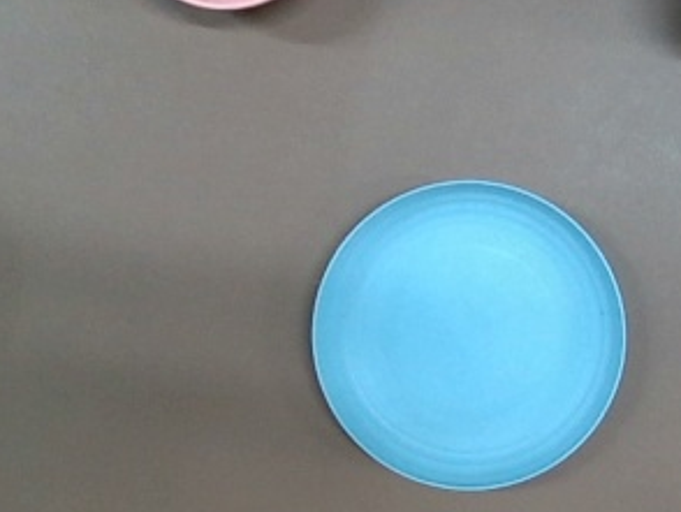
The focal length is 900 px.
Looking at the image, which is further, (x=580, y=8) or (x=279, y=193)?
(x=279, y=193)

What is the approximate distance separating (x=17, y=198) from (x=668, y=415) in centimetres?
45.6

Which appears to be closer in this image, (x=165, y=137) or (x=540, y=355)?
(x=540, y=355)

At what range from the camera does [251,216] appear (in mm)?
607

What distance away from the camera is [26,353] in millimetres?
637

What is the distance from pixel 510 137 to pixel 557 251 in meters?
0.079

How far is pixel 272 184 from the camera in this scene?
1.979 ft

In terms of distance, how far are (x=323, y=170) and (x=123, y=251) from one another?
5.68 inches

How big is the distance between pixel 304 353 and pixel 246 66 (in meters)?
0.190

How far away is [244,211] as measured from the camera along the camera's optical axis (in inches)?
23.90

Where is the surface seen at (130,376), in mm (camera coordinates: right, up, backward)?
(-140, -83, -626)

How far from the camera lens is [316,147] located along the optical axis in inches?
23.51

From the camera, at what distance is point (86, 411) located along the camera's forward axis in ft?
2.076

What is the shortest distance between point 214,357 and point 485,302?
0.186 metres

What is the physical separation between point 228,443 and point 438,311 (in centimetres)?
17.1

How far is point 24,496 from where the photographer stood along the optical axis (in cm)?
64.4

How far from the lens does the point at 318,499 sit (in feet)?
1.998

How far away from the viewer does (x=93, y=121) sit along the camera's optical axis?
2.036 ft

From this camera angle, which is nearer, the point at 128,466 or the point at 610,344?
the point at 610,344

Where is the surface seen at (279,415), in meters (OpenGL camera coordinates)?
(-0.041, -0.109, -0.611)

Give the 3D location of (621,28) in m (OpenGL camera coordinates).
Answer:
(0.177, 0.143, -0.561)
